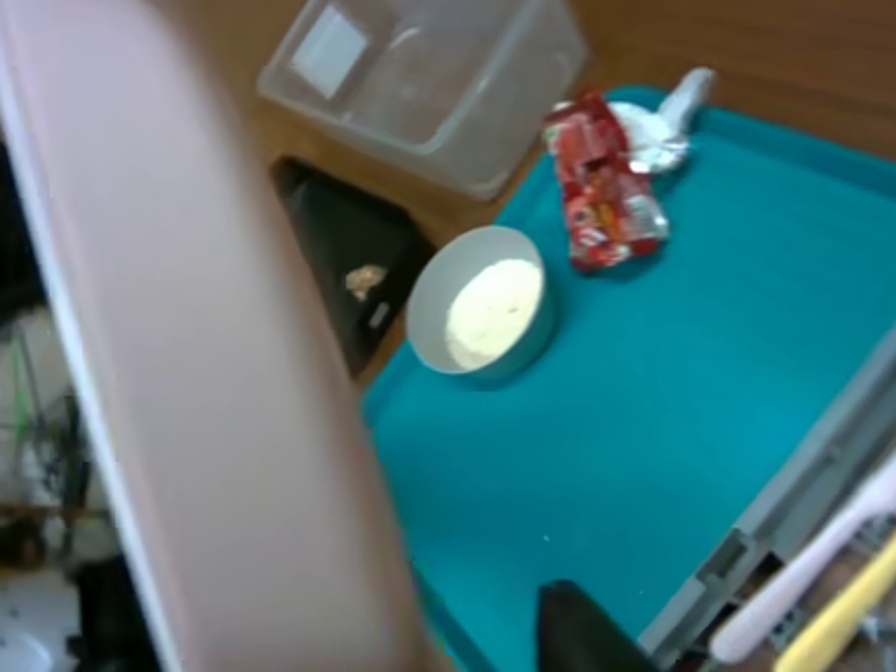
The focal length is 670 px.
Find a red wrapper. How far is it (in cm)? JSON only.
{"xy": [616, 223], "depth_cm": 46.0}
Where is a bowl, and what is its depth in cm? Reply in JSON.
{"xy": [483, 248], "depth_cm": 53.5}
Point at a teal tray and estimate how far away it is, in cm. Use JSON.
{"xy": [579, 473], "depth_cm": 45.2}
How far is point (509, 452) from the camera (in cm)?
48.9
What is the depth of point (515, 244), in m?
0.509
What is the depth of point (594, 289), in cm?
49.8
